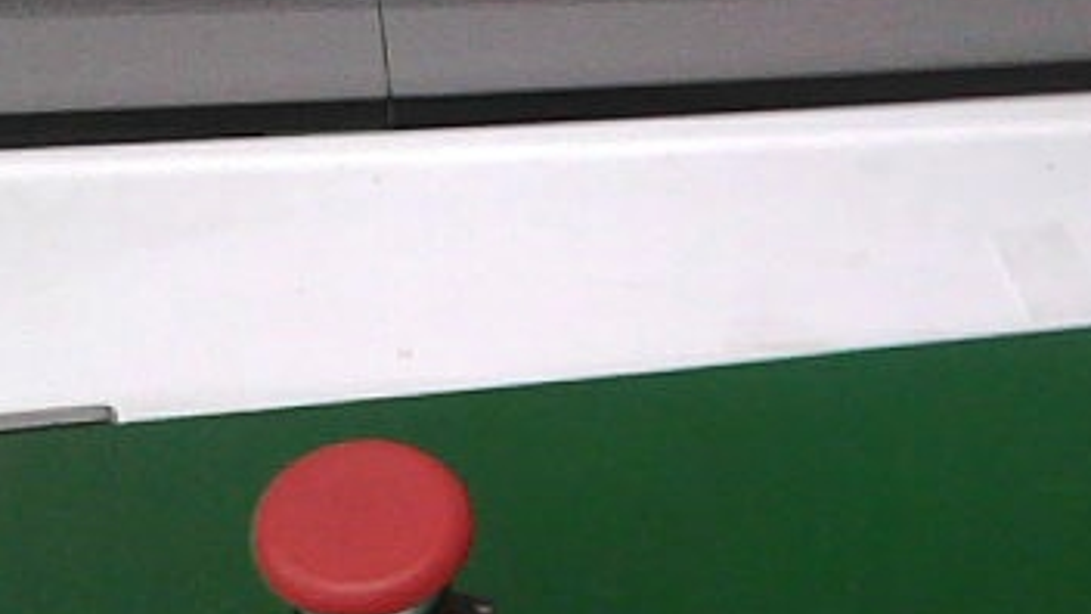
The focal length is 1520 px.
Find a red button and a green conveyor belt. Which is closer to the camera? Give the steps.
Red button: at (367, 522), depth: about 27.2 cm
Green conveyor belt: at (1049, 593), depth: about 35.6 cm
Comparison: 27.2 < 35.6
Answer: red button
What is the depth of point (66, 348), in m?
0.488
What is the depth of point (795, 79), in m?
0.588
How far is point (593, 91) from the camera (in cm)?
57.8
